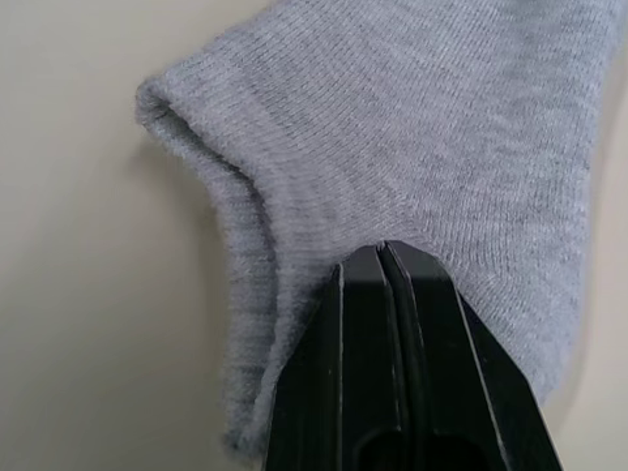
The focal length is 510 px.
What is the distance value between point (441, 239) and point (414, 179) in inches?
0.53

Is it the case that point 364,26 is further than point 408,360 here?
Yes

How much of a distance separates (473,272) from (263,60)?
0.06 m

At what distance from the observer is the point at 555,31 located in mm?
113

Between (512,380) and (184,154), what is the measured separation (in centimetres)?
6.5

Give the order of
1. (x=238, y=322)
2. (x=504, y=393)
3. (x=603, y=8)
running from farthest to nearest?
(x=603, y=8), (x=238, y=322), (x=504, y=393)

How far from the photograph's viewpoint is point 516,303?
0.09m

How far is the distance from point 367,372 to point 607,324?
64 millimetres

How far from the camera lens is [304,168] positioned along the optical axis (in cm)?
9.4

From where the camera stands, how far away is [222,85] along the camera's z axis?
9.3 centimetres

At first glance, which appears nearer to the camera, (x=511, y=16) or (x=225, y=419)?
(x=225, y=419)

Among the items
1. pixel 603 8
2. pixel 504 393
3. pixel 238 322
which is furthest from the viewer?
pixel 603 8

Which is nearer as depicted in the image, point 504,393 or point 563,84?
point 504,393

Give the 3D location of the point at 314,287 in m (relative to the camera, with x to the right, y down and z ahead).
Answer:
(0.000, 0.008, 0.084)

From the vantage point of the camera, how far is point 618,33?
11.7 centimetres

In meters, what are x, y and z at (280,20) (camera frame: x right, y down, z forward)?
(-0.007, -0.043, 0.101)

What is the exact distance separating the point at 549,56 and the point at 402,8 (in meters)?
0.04

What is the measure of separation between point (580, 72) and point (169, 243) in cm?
9.6

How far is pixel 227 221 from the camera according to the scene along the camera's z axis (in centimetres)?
8.8

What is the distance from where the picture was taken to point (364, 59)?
106 millimetres

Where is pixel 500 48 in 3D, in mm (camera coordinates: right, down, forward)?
(44, -44, 114)

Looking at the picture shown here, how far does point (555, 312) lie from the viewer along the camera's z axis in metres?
0.09

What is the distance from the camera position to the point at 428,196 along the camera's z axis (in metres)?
0.10
